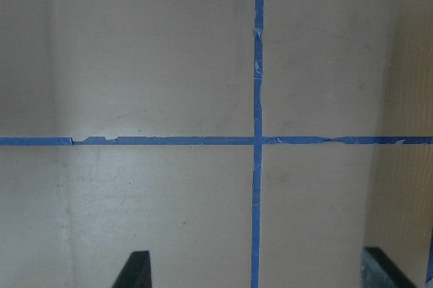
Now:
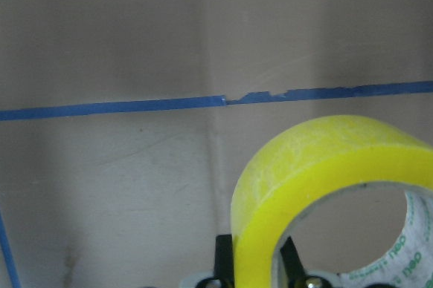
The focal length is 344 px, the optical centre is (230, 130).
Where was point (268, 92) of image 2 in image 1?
[104, 137]
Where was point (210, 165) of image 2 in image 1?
[60, 189]
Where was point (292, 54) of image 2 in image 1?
[120, 111]
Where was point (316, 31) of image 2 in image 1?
[137, 97]
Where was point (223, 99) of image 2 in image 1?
[70, 140]
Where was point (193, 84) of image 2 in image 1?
[48, 128]
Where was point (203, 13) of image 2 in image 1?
[56, 78]
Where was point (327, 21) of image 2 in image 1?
[144, 91]
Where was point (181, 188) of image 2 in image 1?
[37, 205]
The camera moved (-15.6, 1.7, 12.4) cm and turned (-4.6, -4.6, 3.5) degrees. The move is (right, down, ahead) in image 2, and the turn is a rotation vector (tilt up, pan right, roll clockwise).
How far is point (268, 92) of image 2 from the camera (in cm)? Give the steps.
Same point in image 1: (104, 137)
Lens distortion: small
Corrected for the turn = (104, 137) rotated by (4.6, 4.6, -3.5) degrees = (134, 116)
Disparity in x = 134 - 268 = -134 px
Pixels from centre = 134 - 230 = -96 px
Depth = (focal length * move right - pixels from centre * move ahead) / disparity = (344 * (-15.6) - (-96) * 12.4) / (-134) = (-5366.4 - (-1190.4)) / (-134) = -4176 / (-134) = 31.2 cm
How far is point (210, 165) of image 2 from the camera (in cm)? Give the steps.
Same point in image 1: (60, 189)
Lens distortion: small
Corrected for the turn = (60, 189) rotated by (4.6, 4.6, -3.5) degrees = (98, 168)
Disparity in x = 98 - 210 = -112 px
Pixels from centre = 98 - 230 = -132 px
Depth = (focal length * move right - pixels from centre * move ahead) / disparity = (344 * (-15.6) - (-132) * 12.4) / (-112) = (-5366.4 - (-1636.8)) / (-112) = -3729.6 / (-112) = 33.3 cm
